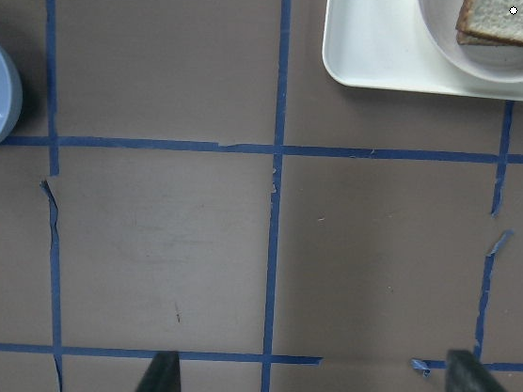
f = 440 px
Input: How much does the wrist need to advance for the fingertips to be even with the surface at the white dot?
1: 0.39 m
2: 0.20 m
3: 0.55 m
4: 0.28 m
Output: 4
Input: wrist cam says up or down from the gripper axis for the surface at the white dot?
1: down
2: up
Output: 2
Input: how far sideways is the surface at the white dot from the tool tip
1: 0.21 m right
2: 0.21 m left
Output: 1
